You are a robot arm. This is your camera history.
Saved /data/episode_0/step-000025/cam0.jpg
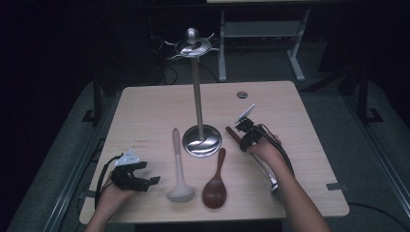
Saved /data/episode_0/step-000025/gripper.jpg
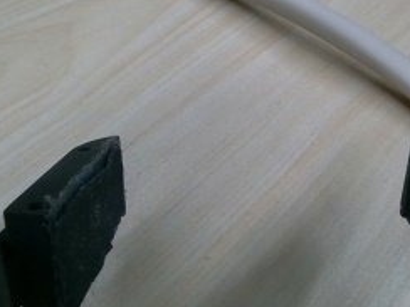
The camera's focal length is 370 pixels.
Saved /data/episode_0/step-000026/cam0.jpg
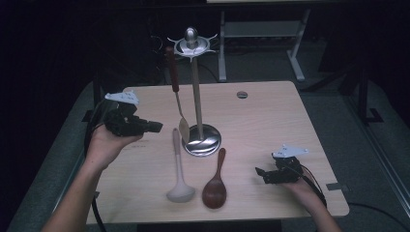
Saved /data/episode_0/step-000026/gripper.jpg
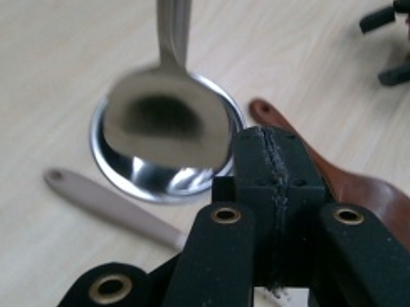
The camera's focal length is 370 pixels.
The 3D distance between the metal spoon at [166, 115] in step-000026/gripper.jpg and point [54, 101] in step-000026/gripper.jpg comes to 8 in.
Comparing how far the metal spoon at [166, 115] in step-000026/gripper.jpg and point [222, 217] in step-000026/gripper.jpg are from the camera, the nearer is point [222, 217] in step-000026/gripper.jpg.
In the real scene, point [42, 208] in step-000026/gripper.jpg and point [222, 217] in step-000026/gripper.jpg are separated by 11 in, point to point.
